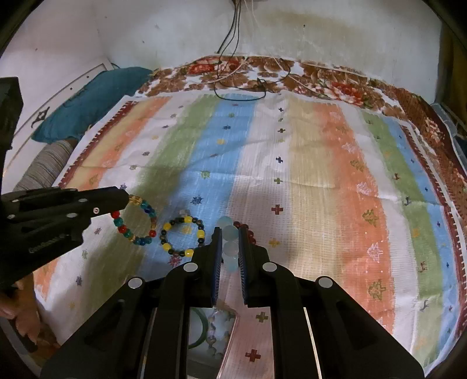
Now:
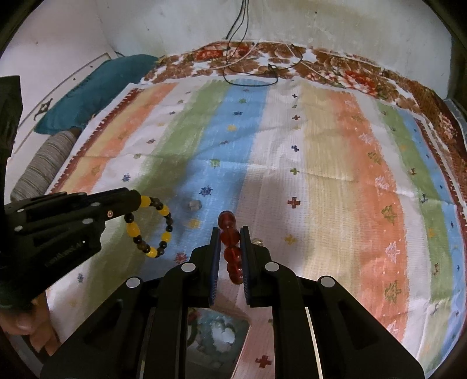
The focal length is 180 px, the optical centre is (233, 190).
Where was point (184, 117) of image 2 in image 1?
[177, 131]
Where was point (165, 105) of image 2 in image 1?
[159, 119]
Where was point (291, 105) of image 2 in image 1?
[277, 119]
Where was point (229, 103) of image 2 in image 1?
[219, 118]
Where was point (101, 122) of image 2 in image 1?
[97, 133]
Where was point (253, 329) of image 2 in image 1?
[241, 323]
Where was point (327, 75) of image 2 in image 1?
[313, 87]
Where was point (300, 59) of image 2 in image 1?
[288, 72]
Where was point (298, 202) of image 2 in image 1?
[281, 208]
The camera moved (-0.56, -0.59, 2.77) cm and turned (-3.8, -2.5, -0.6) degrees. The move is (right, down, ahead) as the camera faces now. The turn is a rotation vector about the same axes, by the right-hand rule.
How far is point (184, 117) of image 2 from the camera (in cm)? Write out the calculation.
In image 1: (177, 131)
Lens distortion: too large to triangulate
Depth ≈ 42.6 cm
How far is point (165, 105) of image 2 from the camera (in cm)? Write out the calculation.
In image 1: (159, 119)
Lens distortion: too large to triangulate
Depth ≈ 48.3 cm
